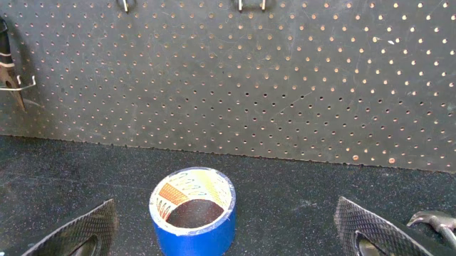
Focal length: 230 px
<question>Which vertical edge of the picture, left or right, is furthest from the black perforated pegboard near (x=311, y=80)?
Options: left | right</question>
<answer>left</answer>
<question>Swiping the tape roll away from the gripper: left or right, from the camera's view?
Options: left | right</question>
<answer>left</answer>
